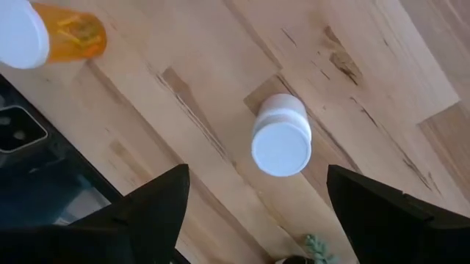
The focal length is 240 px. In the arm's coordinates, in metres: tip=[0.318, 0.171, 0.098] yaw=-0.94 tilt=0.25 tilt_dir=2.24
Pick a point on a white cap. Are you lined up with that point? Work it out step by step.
White cap: pixel (281, 144)
Going straight down, the gripper lands at: (271, 142)
Error right in the image: about 0.005 m
Error up in the image: about -0.001 m
Image right, in the arm's axes = (cos(yaw), sin(yaw)) = (cos(-0.94), sin(-0.94)) = (0.590, -0.808)
Image up, in the arm's axes = (-sin(yaw), cos(yaw)) = (0.808, 0.590)
Move = error right * image right + error up * image up = 0.005 * (0.590, -0.808) + (-0.001) * (0.808, 0.590) = (0.002, -0.005) m
Target = tip + move = (0.318, 0.171) + (0.002, -0.005) = (0.320, 0.166) m
Length of the move = sqrt(0.002^2 + (-0.005)^2) = 0.005 m
Lined up (within 0.02 m)? 0.005 < 0.02, so yes
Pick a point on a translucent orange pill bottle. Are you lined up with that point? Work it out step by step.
Translucent orange pill bottle: pixel (49, 34)
Going straight down, the gripper lands at: (271, 142)
Error right in the image: about -0.151 m
Error up in the image: about 0.059 m
Image right, in the arm's axes = (cos(yaw), sin(yaw)) = (cos(-0.94), sin(-0.94)) = (0.590, -0.808)
Image up, in the arm's axes = (-sin(yaw), cos(yaw)) = (0.808, 0.590)
Move = error right * image right + error up * image up = -0.151 * (0.590, -0.808) + 0.059 * (0.808, 0.590) = (-0.041, 0.157) m
Target = tip + move = (0.318, 0.171) + (-0.041, 0.157) = (0.277, 0.328) m
Length of the move = sqrt((-0.041)^2 + 0.157^2) = 0.162 m
Lined up (within 0.02 m)? 0.162 >= 0.02, so no
